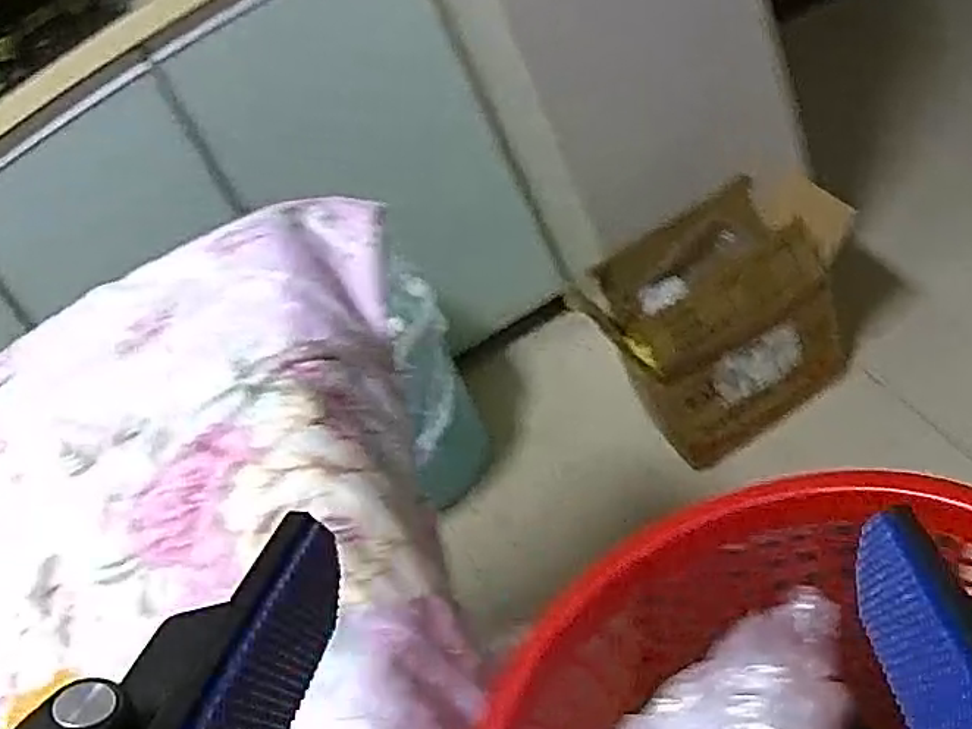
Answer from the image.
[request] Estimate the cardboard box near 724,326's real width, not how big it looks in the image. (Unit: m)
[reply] ~0.331 m
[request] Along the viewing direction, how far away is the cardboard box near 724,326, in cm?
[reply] ~106.9 cm
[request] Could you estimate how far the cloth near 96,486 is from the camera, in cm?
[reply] ~39.3 cm
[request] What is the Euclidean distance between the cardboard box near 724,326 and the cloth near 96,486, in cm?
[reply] ~78.7 cm
